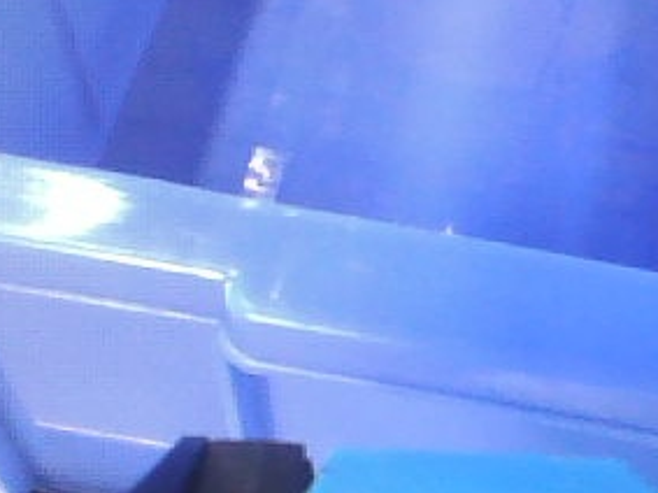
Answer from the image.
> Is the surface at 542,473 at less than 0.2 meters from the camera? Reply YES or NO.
YES
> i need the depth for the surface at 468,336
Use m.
0.174 meters
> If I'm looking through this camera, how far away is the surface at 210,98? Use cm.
41.1 centimeters
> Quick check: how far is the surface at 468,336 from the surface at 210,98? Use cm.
25.3 centimeters
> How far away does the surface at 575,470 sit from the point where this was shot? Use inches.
4.3 inches
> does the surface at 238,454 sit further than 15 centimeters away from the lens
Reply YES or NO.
NO
